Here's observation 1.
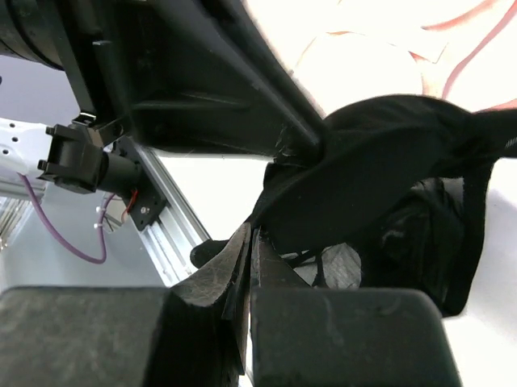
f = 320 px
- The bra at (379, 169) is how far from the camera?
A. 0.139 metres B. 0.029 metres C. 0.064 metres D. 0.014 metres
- A
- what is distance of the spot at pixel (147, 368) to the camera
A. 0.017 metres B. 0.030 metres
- B
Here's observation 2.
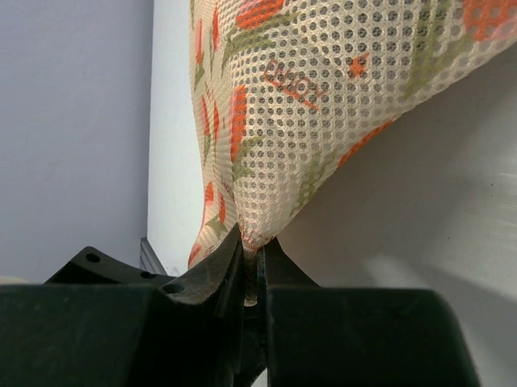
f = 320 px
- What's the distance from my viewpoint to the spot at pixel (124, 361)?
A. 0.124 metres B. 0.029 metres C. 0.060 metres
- B
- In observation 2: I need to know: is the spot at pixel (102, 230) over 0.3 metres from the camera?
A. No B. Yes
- B
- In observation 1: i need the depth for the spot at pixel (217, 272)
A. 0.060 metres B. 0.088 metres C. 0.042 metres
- B
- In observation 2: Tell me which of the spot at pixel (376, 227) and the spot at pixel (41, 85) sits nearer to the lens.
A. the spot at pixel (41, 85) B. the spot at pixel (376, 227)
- B
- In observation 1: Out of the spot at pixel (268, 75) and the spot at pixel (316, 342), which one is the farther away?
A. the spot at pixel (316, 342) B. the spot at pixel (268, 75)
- B
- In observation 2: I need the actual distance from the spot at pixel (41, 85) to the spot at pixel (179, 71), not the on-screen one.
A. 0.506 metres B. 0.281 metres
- B
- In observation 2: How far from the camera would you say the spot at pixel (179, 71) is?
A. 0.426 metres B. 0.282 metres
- A
